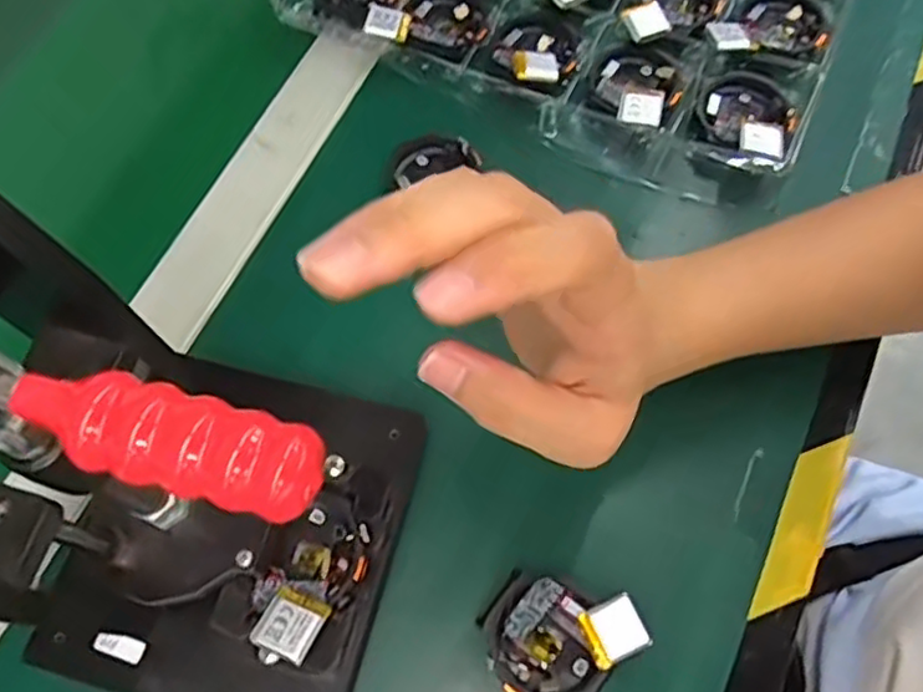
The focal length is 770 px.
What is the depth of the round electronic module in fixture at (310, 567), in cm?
29.5
